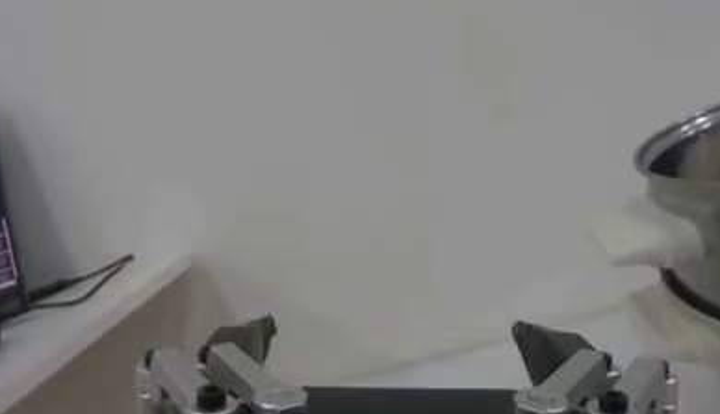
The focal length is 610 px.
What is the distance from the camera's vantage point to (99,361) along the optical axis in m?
0.77

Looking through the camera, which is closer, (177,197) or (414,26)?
(414,26)

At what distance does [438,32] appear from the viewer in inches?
25.00

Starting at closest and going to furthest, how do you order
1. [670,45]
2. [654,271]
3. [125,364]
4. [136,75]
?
[670,45] < [654,271] < [136,75] < [125,364]

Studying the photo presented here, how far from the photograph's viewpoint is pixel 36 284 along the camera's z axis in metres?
0.76

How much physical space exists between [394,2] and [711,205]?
431mm

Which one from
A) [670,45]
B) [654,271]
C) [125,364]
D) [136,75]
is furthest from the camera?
[125,364]

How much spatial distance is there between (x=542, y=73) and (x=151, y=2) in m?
0.44

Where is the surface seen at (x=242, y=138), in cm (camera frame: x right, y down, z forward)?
(-13.3, -7.8, 69.1)

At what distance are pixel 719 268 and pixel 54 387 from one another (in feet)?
2.52

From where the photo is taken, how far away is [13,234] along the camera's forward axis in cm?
70.8

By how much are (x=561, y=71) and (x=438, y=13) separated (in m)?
0.14

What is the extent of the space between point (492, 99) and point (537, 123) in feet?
0.17

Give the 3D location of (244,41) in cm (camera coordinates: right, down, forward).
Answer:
(-12.8, -18.3, 67.0)

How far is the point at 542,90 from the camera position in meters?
0.63

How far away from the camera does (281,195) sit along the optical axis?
2.283 feet

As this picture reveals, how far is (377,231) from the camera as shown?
0.69 meters

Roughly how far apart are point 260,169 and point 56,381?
0.39m

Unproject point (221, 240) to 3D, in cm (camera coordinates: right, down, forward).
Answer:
(-16.1, 3.8, 71.7)

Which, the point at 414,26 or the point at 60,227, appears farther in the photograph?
the point at 60,227

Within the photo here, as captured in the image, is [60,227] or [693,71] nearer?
[693,71]

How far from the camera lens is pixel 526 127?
2.097 feet

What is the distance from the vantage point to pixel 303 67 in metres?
0.67
